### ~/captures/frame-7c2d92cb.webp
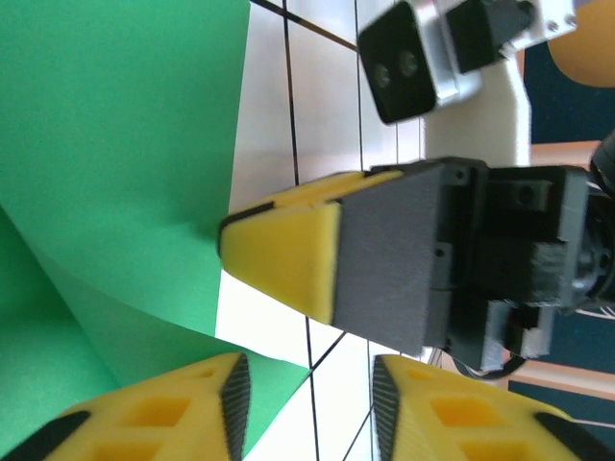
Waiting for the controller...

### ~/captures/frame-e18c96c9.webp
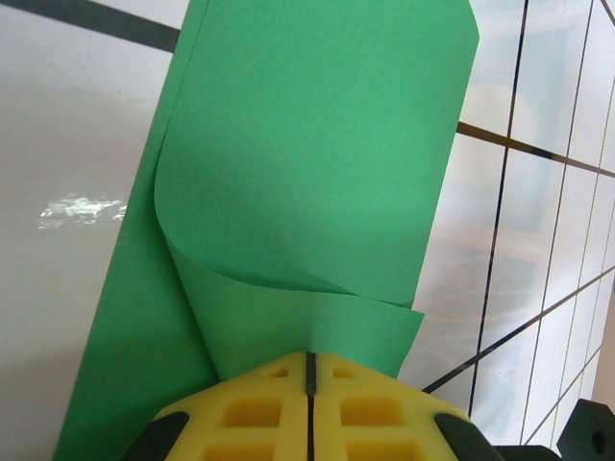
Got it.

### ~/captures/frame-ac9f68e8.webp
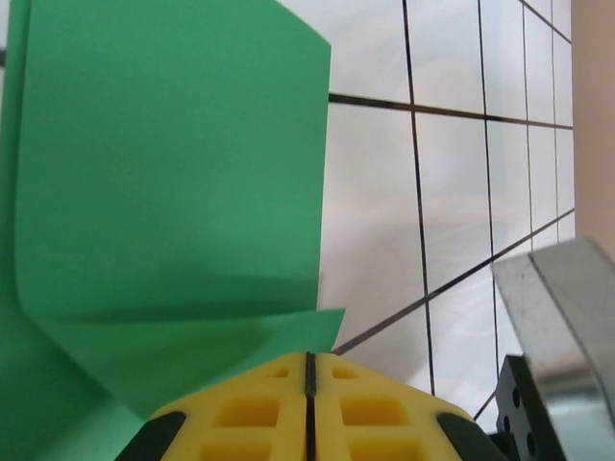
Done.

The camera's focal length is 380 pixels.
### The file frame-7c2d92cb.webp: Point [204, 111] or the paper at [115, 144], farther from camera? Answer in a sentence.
Given point [204, 111] and the paper at [115, 144], the farther one from the lens is point [204, 111].

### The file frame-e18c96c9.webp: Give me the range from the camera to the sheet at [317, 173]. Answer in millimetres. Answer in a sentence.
The distance from the camera to the sheet at [317, 173] is 90 millimetres.

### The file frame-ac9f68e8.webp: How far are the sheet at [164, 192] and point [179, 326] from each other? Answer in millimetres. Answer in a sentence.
The vector from the sheet at [164, 192] to point [179, 326] has a length of 36 millimetres.

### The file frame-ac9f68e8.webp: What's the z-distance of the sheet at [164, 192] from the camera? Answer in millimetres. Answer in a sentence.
The sheet at [164, 192] appears at a camera distance of 101 millimetres.

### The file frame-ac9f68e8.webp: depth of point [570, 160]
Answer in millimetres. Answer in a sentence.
Looking through the camera, point [570, 160] is about 454 millimetres away.

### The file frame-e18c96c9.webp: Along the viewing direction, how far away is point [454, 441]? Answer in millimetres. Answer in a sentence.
Relative to the camera, point [454, 441] sits at a depth of 56 millimetres.

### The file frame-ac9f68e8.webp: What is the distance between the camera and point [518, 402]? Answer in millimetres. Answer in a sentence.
Point [518, 402] appears at a camera distance of 128 millimetres.

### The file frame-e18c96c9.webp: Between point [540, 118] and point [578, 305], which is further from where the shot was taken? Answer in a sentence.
Between point [578, 305] and point [540, 118], the object deeper in the scene is point [578, 305].

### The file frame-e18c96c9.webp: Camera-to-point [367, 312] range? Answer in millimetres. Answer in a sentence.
Point [367, 312] lies at roughly 110 millimetres from the camera.

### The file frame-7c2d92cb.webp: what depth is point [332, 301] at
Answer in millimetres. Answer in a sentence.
From where the picture was taken, point [332, 301] is about 106 millimetres away.

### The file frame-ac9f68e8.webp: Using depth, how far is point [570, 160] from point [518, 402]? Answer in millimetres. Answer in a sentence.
The distance of point [570, 160] from point [518, 402] is about 433 millimetres.

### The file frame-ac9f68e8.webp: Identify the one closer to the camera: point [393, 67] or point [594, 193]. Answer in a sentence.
Out of point [393, 67] and point [594, 193], closest to the camera is point [393, 67].

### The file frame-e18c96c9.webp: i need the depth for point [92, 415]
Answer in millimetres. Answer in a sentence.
The estimated depth of point [92, 415] from the camera is 63 millimetres.

